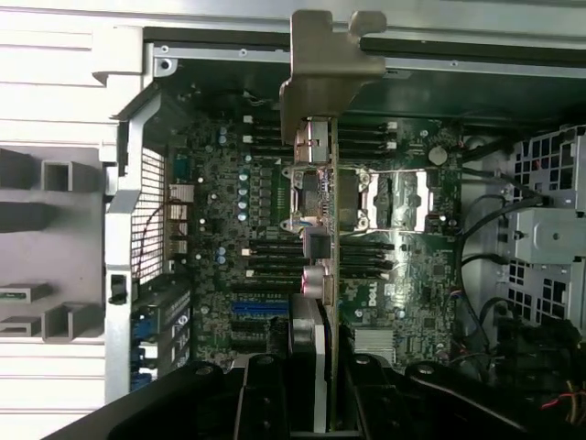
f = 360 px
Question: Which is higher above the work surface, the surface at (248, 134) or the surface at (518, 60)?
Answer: The surface at (518, 60)

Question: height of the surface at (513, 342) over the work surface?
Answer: 7.9 centimetres

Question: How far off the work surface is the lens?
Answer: 39.6 centimetres

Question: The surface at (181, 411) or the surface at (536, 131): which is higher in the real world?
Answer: The surface at (181, 411)

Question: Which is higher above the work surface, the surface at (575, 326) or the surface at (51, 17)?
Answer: The surface at (575, 326)

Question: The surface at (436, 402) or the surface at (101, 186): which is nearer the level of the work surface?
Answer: The surface at (101, 186)

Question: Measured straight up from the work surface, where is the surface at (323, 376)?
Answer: 28.2 centimetres

